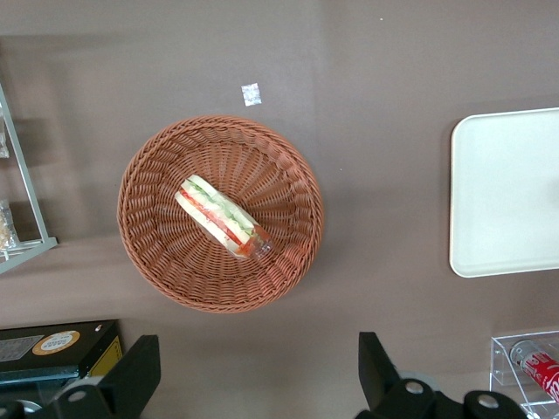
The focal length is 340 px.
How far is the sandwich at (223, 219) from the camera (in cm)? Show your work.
Physical size: about 5.0 cm
Endpoints: (210, 234), (236, 205)
Apparent size = sqrt((236 - 210)^2 + (234 - 205)^2) = 39 px
Distance = focal length * physical size / apparent size = 340 * 5.0 / 39 = 43.6 cm
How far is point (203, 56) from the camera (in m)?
0.489
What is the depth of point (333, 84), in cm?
50.2
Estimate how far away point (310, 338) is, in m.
0.593
